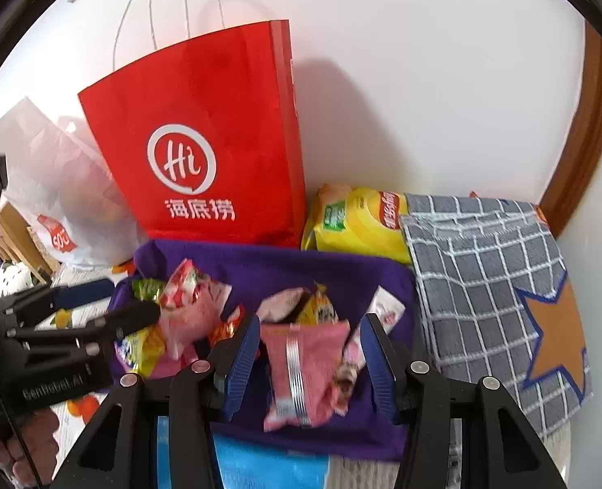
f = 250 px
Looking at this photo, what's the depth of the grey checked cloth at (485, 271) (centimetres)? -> 25.0cm.
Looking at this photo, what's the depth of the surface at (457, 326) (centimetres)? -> 19.5cm.
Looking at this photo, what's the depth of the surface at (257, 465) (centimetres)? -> 12.5cm.
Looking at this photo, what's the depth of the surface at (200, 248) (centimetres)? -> 30.8cm.
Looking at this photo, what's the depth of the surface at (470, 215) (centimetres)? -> 27.6cm.
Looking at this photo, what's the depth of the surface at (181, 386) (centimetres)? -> 6.3cm.
